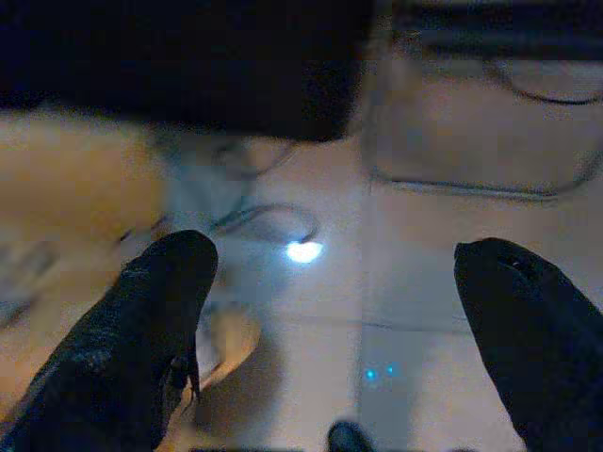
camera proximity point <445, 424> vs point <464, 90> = point <445, 424>
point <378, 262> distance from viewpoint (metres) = 0.697
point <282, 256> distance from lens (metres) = 0.717
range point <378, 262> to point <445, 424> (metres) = 0.286
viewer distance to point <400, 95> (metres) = 0.803
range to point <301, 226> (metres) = 0.728
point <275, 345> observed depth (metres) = 0.677
